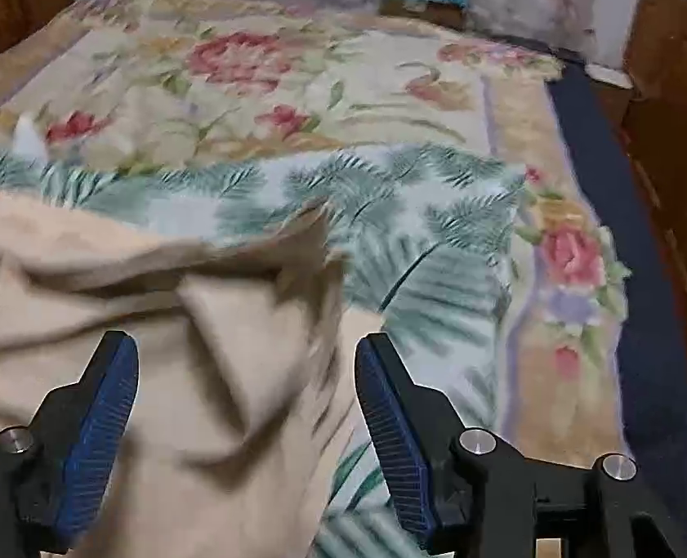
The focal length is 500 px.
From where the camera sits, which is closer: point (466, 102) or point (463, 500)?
point (463, 500)

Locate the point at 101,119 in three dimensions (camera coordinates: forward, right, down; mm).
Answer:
(767, -404, -267)

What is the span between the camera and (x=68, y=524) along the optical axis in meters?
0.068

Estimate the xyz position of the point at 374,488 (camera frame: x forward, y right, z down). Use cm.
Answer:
(19.9, 1.5, 8.6)

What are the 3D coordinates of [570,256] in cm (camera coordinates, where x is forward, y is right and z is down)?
(69.5, 33.3, -2.4)

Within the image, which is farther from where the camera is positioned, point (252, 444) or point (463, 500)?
point (252, 444)

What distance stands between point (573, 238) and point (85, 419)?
758 mm

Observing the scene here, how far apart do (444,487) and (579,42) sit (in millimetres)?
2028

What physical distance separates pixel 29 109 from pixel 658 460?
109.4 cm

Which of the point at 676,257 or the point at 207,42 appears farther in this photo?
the point at 676,257

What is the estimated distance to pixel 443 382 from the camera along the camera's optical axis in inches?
9.22

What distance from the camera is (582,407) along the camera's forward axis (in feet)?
1.725

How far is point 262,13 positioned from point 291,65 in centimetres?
34.5

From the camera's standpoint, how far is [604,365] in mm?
571

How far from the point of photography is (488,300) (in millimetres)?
272

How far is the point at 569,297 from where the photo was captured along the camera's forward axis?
2.100 feet

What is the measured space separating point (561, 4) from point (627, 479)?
1.985 meters

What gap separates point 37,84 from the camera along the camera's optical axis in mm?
822

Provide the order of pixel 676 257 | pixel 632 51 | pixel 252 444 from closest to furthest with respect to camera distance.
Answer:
1. pixel 252 444
2. pixel 676 257
3. pixel 632 51

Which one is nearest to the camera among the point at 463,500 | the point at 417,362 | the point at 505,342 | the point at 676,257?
the point at 463,500

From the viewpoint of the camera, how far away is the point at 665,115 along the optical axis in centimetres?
140.5

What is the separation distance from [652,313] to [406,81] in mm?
665

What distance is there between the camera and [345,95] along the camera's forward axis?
92.9 centimetres
